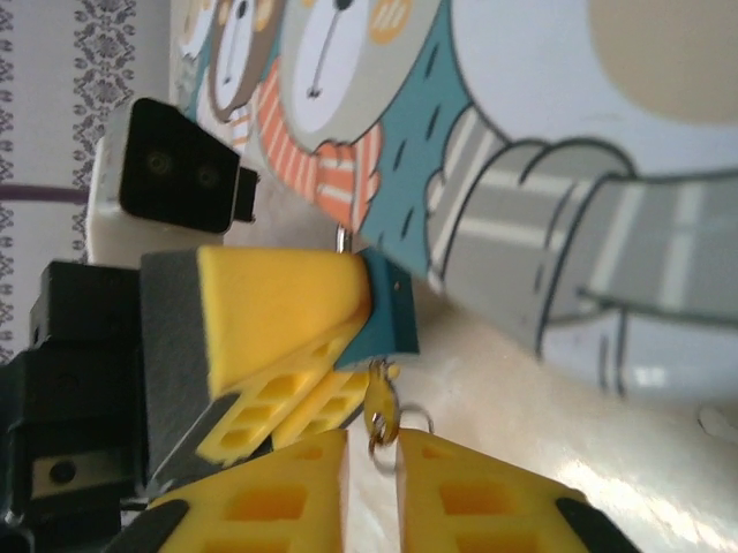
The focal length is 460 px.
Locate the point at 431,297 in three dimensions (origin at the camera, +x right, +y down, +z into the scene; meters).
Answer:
(0.022, 0.006, 0.163)

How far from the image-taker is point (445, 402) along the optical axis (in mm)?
157

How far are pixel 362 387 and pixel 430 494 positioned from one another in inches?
2.35

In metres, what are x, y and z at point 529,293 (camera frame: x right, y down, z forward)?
(0.015, 0.001, 0.042)

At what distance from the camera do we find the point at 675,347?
33mm

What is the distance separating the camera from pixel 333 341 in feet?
0.321

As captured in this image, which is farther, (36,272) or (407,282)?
(36,272)

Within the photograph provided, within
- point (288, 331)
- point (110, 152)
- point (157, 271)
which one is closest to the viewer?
point (288, 331)

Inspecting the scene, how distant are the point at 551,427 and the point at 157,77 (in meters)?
0.708

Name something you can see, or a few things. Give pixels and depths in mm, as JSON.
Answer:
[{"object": "small key", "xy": [378, 413], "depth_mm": 99}, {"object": "padlock", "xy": [392, 318], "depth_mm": 99}]

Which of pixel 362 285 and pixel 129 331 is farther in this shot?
pixel 129 331

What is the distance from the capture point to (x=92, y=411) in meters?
0.121

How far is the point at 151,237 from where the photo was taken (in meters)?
0.153

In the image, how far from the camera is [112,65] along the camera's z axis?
0.610m

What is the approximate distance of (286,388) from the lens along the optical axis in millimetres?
104

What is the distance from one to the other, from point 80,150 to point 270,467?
0.674 metres

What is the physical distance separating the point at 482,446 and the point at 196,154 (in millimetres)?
140

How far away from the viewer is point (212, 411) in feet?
0.312
